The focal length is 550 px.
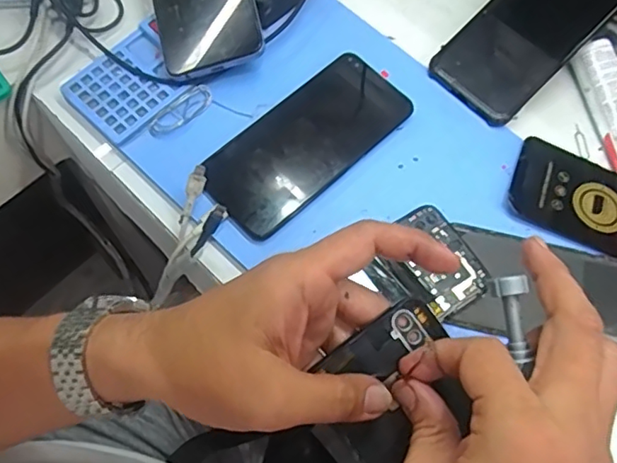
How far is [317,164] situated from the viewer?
39.8cm

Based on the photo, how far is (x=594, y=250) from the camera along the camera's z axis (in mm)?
399

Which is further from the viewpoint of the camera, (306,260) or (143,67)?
(143,67)

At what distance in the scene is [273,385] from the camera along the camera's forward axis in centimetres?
23.6

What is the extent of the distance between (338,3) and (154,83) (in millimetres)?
175

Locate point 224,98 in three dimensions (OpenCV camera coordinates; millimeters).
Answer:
(-64, -102, 422)

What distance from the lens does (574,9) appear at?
43.6cm

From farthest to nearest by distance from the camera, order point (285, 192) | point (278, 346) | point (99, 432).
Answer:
point (99, 432) → point (285, 192) → point (278, 346)

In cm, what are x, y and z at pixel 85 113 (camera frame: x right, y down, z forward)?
(-16.8, -8.9, 41.0)

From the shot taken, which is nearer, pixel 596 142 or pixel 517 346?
pixel 517 346

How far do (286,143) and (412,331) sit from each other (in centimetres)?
17.6

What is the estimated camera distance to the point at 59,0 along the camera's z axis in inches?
16.90

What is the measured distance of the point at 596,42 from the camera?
44.6cm

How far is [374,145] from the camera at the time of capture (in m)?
0.414

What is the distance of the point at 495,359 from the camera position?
0.235 meters

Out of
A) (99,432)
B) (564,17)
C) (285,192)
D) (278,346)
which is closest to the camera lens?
(278,346)

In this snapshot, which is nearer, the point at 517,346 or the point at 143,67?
the point at 517,346

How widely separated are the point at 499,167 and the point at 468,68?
8.3cm

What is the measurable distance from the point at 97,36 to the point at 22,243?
1.129 feet

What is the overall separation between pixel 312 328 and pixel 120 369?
0.095m

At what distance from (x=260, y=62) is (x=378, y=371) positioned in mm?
263

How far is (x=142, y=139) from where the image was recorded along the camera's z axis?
0.404 metres

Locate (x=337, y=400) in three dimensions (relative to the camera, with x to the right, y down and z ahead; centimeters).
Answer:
(1.3, 7.7, 25.3)
